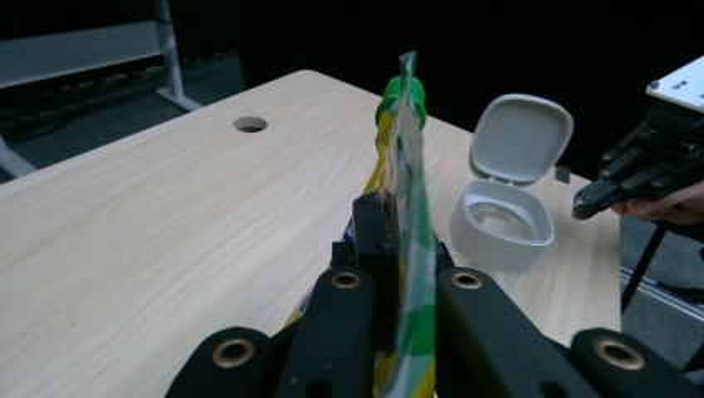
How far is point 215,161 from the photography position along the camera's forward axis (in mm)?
461

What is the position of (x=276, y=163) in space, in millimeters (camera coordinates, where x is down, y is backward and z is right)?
(-48, -478, -100)

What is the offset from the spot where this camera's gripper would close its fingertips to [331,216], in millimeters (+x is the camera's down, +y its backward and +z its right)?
(12, -302, -34)

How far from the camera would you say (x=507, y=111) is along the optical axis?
0.307 metres

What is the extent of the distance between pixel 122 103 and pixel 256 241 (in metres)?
1.902

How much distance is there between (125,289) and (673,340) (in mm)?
1526

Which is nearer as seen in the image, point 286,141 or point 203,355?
point 203,355

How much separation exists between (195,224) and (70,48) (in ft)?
5.195

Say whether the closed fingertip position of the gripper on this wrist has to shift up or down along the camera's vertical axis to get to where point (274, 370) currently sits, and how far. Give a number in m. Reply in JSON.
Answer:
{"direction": "down", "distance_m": 0.021}

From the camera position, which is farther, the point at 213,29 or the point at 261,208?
the point at 213,29

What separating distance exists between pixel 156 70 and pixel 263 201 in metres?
2.200

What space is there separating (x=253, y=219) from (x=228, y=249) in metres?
0.047

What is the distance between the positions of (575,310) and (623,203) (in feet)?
0.382

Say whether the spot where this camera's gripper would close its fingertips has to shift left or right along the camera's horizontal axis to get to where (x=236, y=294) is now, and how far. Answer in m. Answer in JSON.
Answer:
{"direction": "left", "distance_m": 0.113}

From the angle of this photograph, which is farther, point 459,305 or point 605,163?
point 605,163

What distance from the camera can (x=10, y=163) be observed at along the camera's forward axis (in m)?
1.340

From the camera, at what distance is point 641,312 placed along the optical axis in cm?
121.1

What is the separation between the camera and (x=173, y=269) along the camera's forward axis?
331mm

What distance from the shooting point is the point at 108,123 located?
1.689 m

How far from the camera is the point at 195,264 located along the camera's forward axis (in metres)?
0.339

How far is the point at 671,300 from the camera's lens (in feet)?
4.109

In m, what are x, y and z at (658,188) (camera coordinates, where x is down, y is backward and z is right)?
(-0.010, -0.317, 0.272)

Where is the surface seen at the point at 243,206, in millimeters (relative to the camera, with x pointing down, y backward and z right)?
(8, -407, -123)

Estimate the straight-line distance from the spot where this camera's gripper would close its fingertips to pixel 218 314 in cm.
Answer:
24.4

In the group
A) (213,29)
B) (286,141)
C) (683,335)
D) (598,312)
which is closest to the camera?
(598,312)

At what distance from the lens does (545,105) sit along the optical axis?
295mm

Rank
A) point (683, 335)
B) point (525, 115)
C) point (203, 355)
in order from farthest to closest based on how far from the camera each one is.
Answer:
point (683, 335) → point (525, 115) → point (203, 355)
